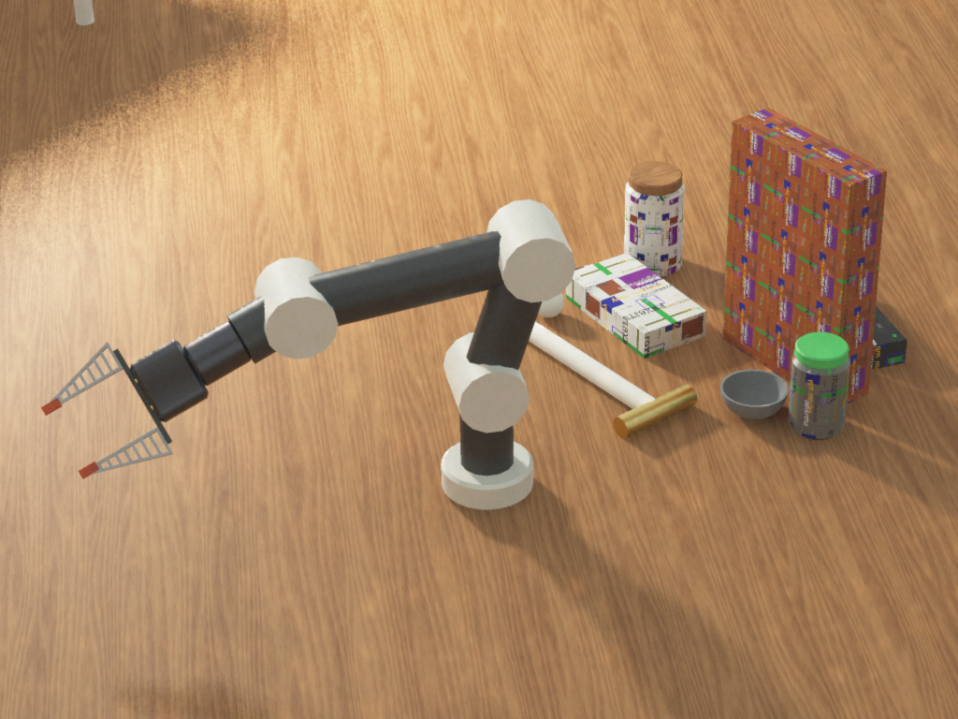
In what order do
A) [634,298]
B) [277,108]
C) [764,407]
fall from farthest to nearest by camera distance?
[277,108]
[634,298]
[764,407]

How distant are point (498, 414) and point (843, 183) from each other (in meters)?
0.475

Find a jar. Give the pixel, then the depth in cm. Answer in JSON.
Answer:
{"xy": [819, 386], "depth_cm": 294.9}

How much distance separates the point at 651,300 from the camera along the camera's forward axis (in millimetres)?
3194

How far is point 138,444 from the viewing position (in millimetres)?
3009

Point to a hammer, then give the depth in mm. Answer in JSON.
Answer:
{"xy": [616, 386], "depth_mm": 3061}

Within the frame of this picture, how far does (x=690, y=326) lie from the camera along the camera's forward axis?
3169mm

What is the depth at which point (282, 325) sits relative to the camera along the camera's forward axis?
2774 mm

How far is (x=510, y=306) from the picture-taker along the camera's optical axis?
2773mm

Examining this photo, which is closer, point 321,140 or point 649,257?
point 649,257

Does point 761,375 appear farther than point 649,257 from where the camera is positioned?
No

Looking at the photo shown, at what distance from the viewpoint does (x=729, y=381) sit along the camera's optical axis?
3058mm

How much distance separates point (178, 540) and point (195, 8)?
1.407 metres

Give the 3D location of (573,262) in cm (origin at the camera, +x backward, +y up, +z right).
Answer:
(-274.1, 10.4, 10.1)

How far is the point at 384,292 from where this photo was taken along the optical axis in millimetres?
2771

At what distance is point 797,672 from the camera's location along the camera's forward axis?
8.665ft

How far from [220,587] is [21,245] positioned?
81.7cm

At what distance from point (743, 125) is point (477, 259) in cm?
43.8

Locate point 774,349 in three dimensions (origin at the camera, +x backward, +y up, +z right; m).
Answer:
(-3.105, 0.012, 0.360)
